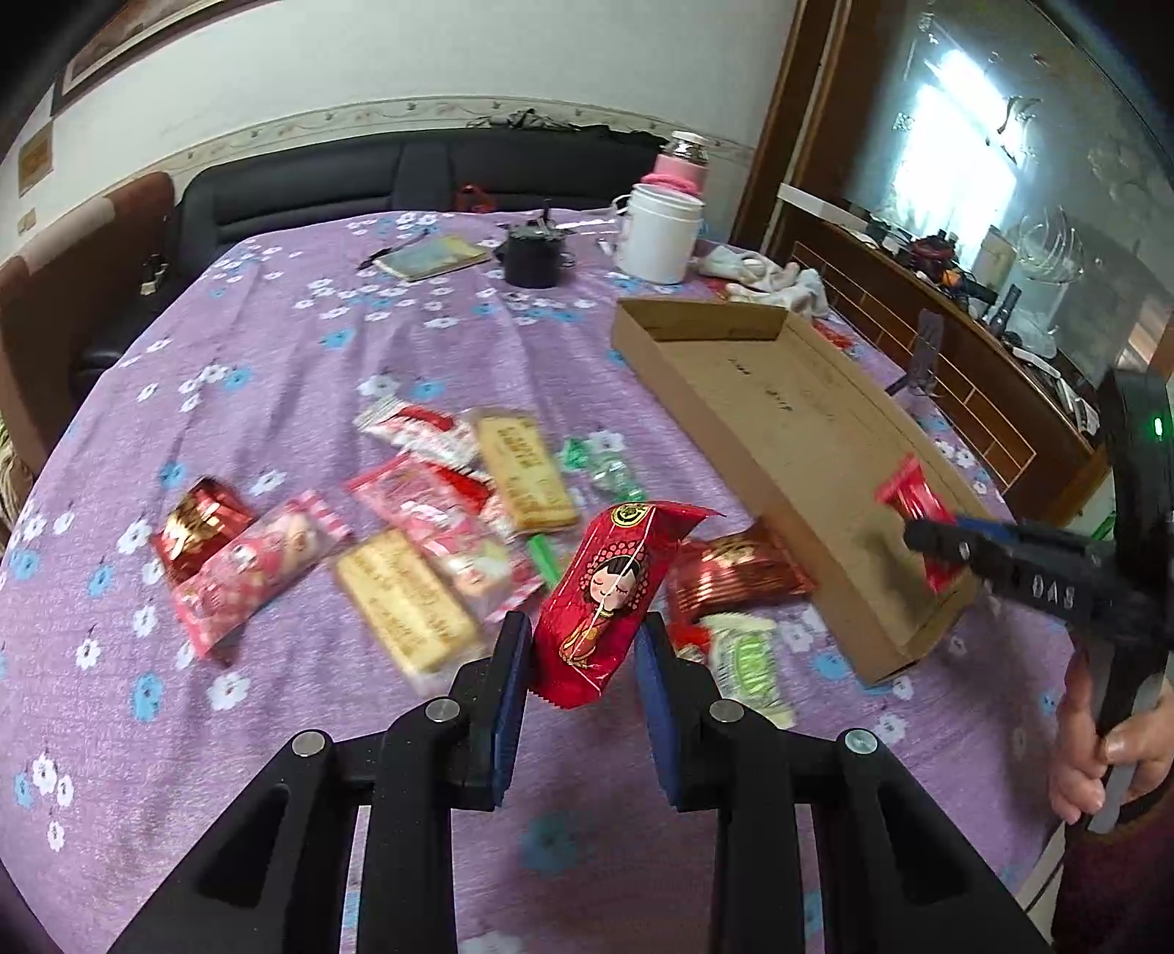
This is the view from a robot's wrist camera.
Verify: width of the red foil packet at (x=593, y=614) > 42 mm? No.
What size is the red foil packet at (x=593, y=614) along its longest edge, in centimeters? ~5.9 cm.
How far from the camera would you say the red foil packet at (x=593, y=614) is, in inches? ~4.2 in.
